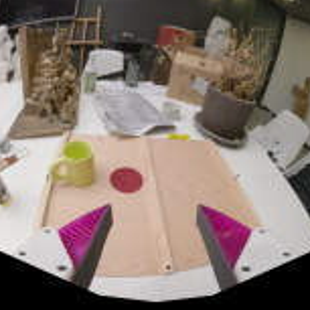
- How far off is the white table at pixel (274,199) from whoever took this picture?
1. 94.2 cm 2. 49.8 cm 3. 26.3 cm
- 2
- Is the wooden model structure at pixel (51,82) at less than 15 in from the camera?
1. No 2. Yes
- 1
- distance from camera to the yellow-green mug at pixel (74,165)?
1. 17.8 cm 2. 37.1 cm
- 2
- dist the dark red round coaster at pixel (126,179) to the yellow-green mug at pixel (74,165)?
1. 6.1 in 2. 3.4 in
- 1
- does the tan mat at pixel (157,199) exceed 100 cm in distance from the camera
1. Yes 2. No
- 2
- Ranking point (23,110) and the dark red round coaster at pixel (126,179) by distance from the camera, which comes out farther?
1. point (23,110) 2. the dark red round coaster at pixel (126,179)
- 1
